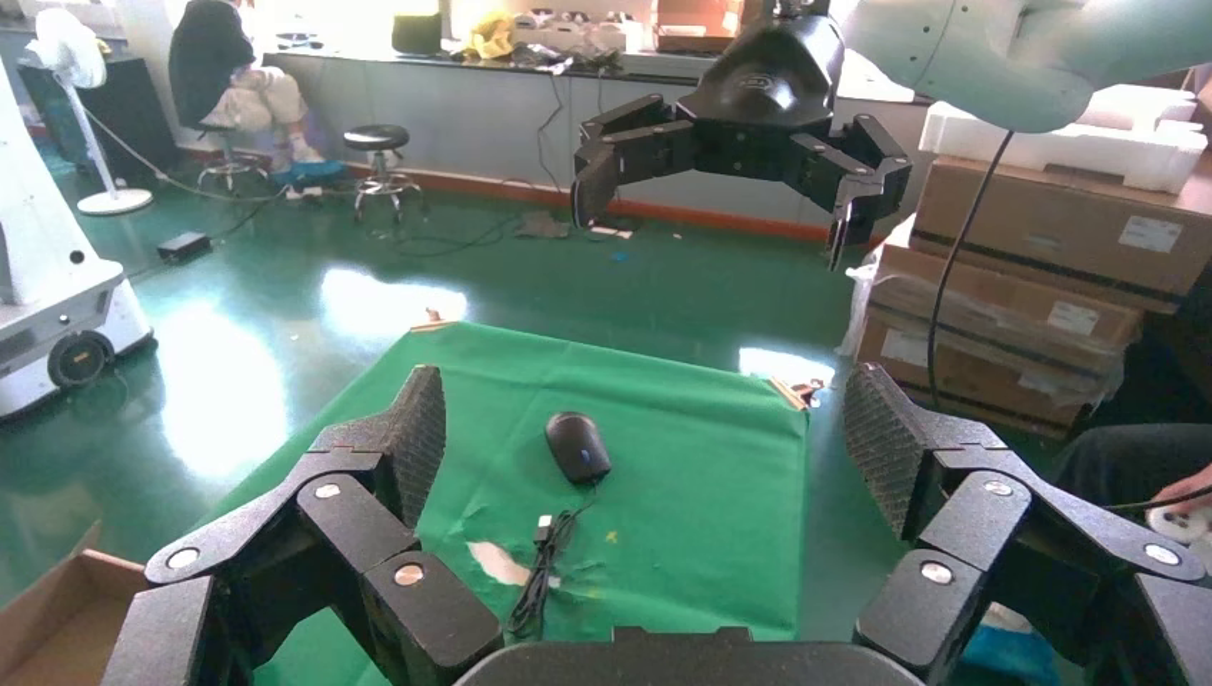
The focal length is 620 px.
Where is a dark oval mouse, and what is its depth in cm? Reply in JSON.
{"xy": [579, 445], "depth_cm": 66.9}
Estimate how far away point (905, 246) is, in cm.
164.7
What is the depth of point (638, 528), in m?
0.618
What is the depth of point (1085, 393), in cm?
154.1
